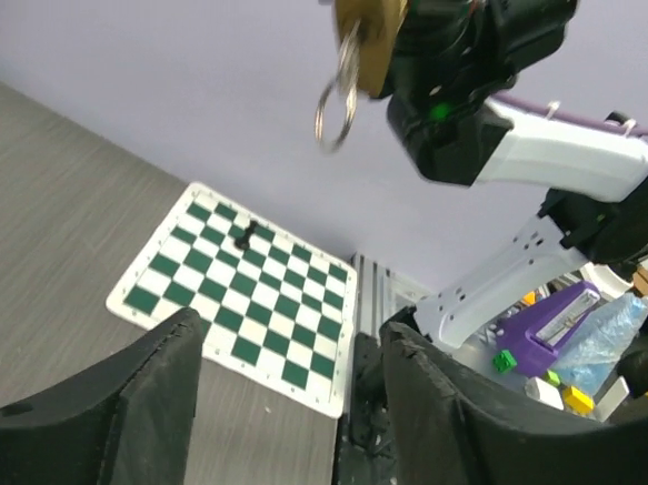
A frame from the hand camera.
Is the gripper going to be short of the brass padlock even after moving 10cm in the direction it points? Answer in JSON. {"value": false}
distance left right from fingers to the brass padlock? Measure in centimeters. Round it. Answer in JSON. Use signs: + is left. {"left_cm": -3}
